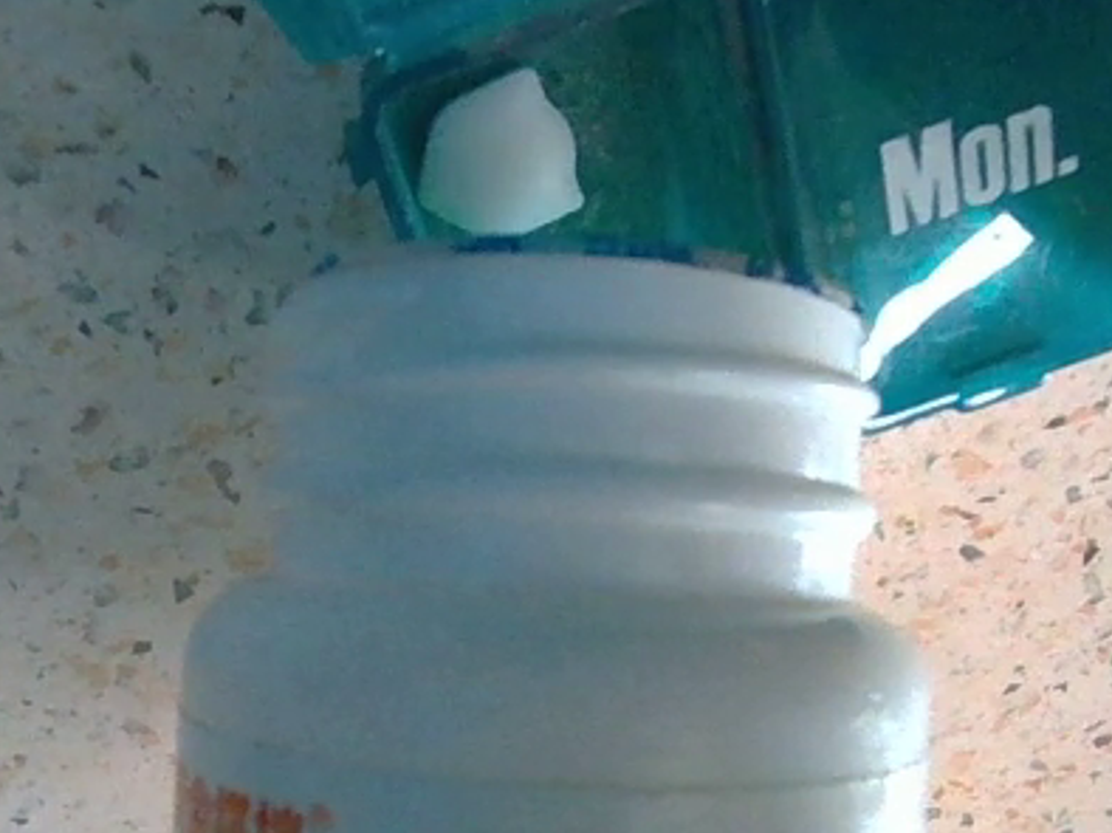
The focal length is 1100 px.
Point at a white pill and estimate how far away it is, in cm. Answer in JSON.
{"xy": [500, 156], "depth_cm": 8.3}
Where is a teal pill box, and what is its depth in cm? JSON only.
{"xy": [952, 105], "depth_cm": 7.8}
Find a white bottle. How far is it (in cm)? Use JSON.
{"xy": [551, 811], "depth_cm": 4.6}
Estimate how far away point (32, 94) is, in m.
0.090
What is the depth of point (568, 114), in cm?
8.2
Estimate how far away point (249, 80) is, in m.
0.092
